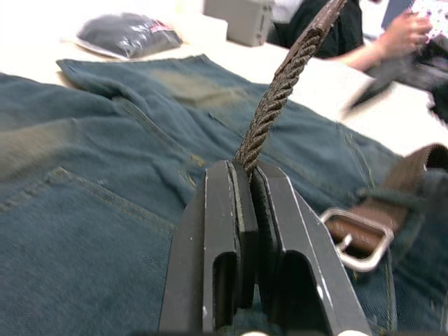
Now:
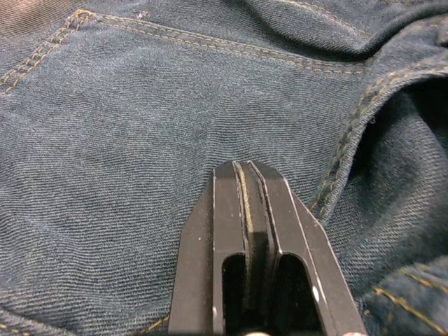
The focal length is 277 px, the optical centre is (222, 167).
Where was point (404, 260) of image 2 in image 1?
out of view
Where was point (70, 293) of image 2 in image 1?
out of view
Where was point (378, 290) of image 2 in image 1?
out of view
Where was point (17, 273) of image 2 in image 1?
out of view
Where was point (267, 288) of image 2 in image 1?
on the gripper
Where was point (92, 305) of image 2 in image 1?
out of view
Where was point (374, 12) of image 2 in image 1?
hidden
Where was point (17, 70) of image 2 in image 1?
out of view
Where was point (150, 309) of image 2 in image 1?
out of view
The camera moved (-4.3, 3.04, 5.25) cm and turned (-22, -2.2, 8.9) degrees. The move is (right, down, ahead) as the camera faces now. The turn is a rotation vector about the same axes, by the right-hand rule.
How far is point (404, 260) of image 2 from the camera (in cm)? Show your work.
Same point in image 1: out of view, so can't triangulate
Estimated depth ~ 6.8 cm
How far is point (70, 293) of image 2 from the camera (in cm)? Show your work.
Same point in image 1: out of view, so can't triangulate
Estimated depth ~ 7.4 cm
